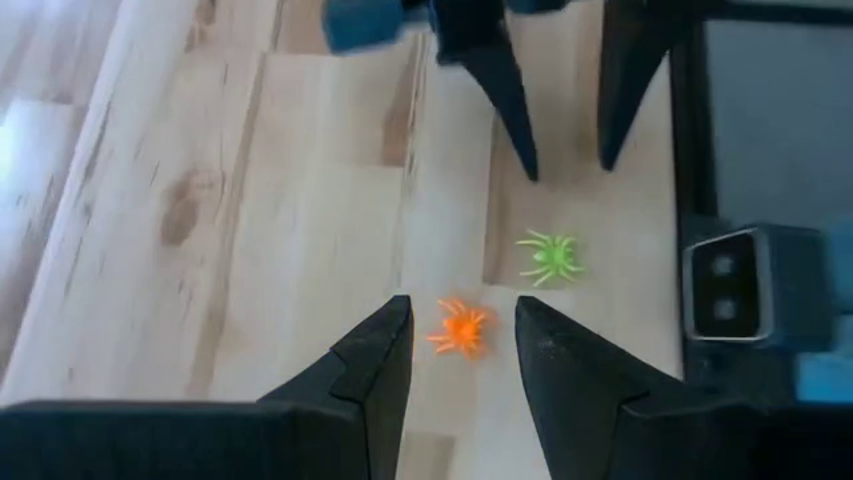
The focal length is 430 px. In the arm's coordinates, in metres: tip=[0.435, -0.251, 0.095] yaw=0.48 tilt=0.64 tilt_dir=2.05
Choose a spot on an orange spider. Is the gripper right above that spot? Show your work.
Orange spider: pixel (460, 338)
Going straight down, the gripper lands at: (452, 344)
Error right in the picture ~ 0.004 m
Error up in the picture ~ 0.003 m
Picture right, in the arm's axes = (cos(yaw), sin(yaw)) = (cos(0.48), sin(0.48)) = (0.887, 0.462)
Picture up, in the arm's axes = (-sin(yaw), cos(yaw)) = (-0.462, 0.887)
Move = error right * picture right + error up * picture up = 0.004 * (0.887, 0.462) + 0.003 * (-0.462, 0.887) = (0.002, 0.005) m
New position = tip + move = (0.435, -0.251) + (0.002, 0.005) = (0.437, -0.246) m
Distance to move = sqrt(0.002**2 + 0.005**2) = 0.005 m
Lined up (within 0.02 m)? 0.005 < 0.02, so yes
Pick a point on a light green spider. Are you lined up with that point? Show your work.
Light green spider: pixel (555, 251)
Going straight down, the gripper lands at: (452, 344)
Error right in the picture ~ 0.051 m
Error up in the picture ~ 0.044 m
Picture right, in the arm's axes = (cos(yaw), sin(yaw)) = (cos(0.48), sin(0.48)) = (0.887, 0.462)
Picture up, in the arm's axes = (-sin(yaw), cos(yaw)) = (-0.462, 0.887)
Move = error right * picture right + error up * picture up = 0.051 * (0.887, 0.462) + 0.044 * (-0.462, 0.887) = (0.025, 0.063) m
New position = tip + move = (0.435, -0.251) + (0.025, 0.063) = (0.460, -0.188) m
Distance to move = sqrt(0.025**2 + 0.063**2) = 0.068 m
Lined up (within 0.02 m)? 0.068 >= 0.02, so no
